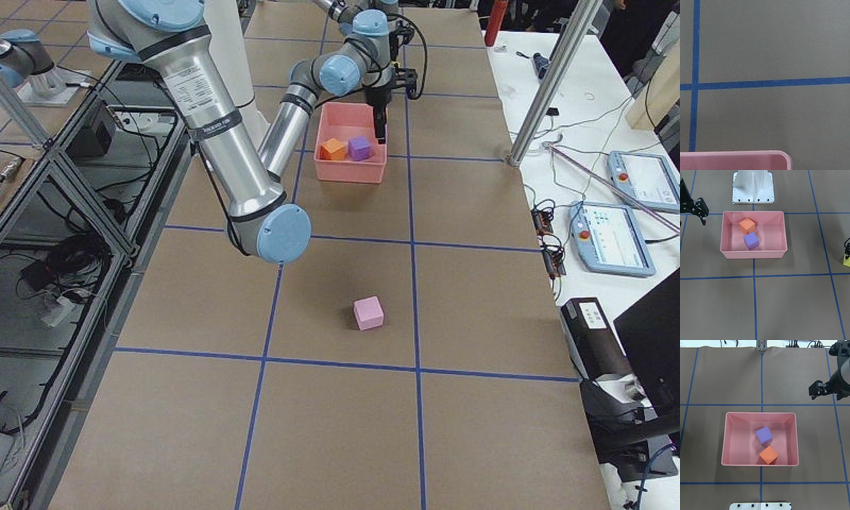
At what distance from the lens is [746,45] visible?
460mm

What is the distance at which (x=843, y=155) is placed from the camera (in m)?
0.404

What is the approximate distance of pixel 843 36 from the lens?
43.1 cm

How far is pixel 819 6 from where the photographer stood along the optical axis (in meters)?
0.446

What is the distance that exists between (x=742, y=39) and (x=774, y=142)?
16.5cm

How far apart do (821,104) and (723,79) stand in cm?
15.3

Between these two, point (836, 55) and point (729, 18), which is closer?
point (836, 55)

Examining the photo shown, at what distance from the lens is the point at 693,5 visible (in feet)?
1.605

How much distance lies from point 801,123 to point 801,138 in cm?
2.2

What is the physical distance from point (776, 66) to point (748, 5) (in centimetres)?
11.0

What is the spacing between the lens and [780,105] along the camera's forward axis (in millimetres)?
434

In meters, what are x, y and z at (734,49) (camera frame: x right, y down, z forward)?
(-0.047, -0.055, 0.463)

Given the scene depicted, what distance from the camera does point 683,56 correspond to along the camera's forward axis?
0.477 metres

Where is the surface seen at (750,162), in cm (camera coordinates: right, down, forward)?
(-2.0, 11.0, 42.5)

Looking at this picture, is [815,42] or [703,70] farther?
[703,70]

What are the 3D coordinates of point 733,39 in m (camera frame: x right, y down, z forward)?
(-0.048, -0.070, 0.466)

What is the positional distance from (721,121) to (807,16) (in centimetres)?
20.3

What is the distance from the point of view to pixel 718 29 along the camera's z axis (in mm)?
474

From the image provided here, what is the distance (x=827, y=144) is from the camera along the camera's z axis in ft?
1.348
